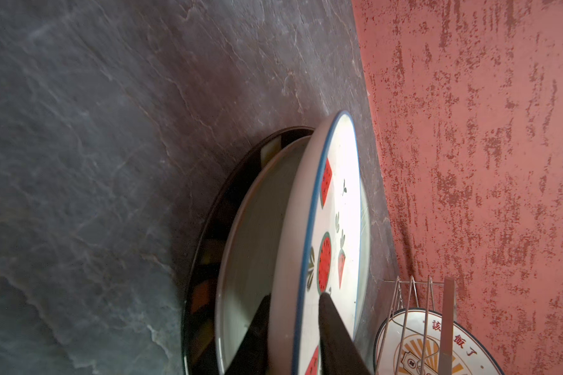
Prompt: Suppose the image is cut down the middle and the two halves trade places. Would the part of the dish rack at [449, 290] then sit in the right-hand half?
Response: no

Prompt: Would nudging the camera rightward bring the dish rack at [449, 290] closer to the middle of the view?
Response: yes

